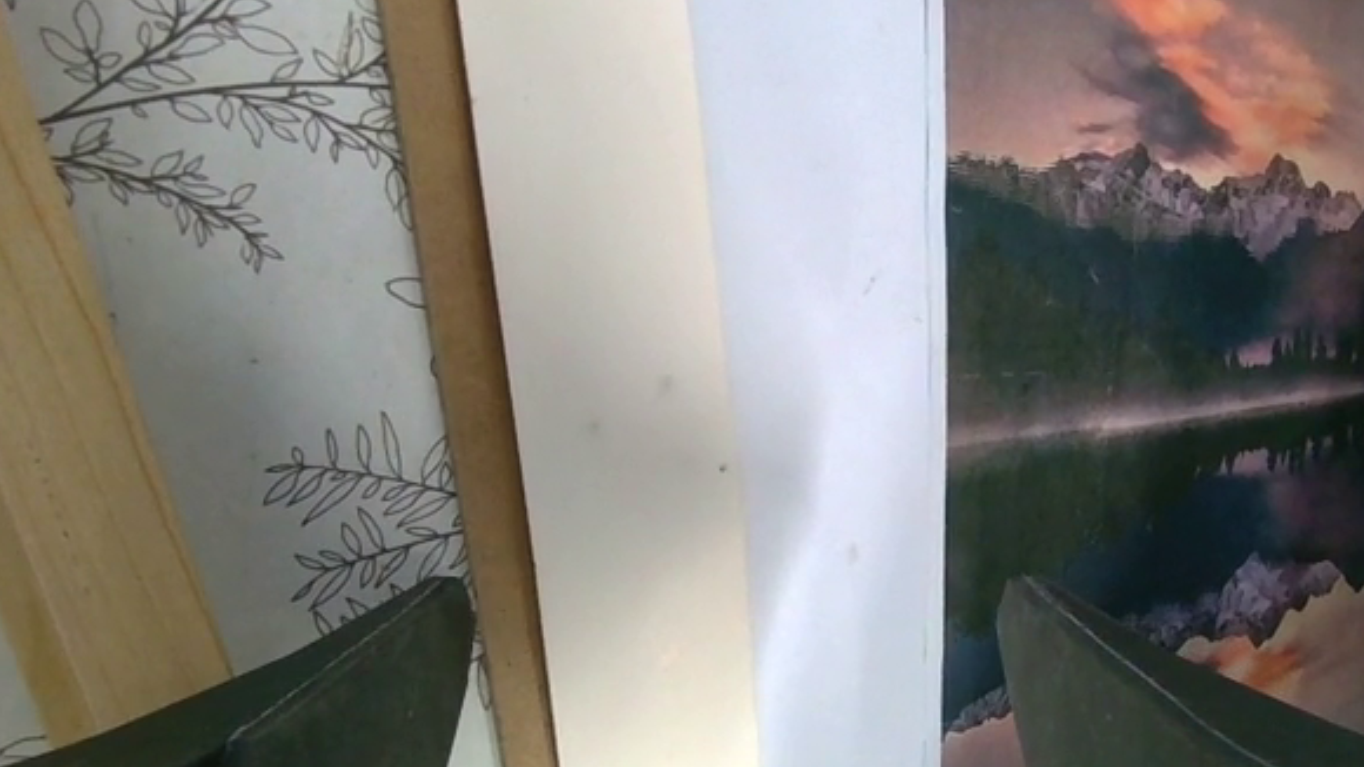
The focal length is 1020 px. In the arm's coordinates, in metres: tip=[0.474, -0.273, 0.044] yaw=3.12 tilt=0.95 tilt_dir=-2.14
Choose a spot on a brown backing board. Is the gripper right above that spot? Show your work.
Brown backing board: at (497, 459)
Where the gripper would land: (650, 559)
Error right in the image: about -0.025 m
Error up in the image: about 0.018 m
Image right, in the arm's axes = (cos(yaw), sin(yaw)) = (cos(3.12), sin(3.12)) = (-1.000, 0.022)
Image up, in the arm's axes = (-sin(yaw), cos(yaw)) = (-0.022, -1.000)
Move = error right * image right + error up * image up = -0.025 * (-1.000, 0.022) + 0.018 * (-0.022, -1.000) = (0.025, -0.019) m
Goal = tip + move = (0.474, -0.273) + (0.025, -0.019) = (0.499, -0.292) m
Length of the move = sqrt(0.025^2 + (-0.019)^2) = 0.031 m
Lined up (within 0.02 m)? 0.031 >= 0.02, so no
